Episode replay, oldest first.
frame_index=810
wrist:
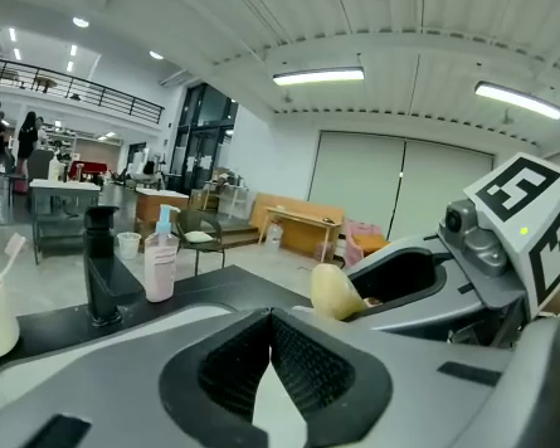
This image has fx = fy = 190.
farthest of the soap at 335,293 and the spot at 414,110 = the spot at 414,110
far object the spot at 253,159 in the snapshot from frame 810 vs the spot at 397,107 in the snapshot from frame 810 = the spot at 253,159 in the snapshot from frame 810
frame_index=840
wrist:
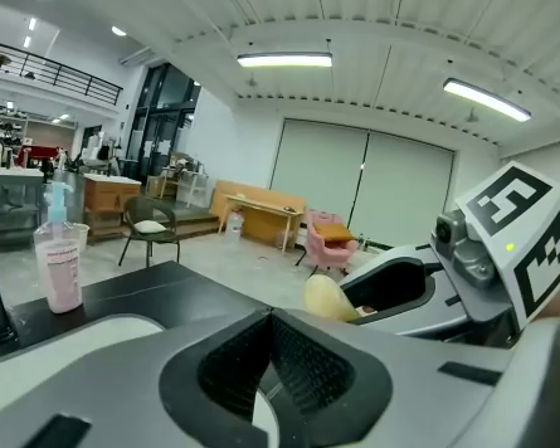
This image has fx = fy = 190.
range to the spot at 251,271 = 2.3 meters
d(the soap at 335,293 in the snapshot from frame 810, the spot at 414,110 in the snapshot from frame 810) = 3.9 meters
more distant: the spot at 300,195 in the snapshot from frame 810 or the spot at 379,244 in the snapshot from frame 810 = the spot at 300,195 in the snapshot from frame 810
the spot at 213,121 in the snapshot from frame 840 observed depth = 4.0 meters
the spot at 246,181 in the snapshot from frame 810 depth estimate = 4.5 meters
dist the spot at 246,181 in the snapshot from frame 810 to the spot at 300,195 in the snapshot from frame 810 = 1.5 meters
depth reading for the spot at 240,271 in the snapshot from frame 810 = 0.6 meters
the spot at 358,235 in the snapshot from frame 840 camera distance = 3.5 meters
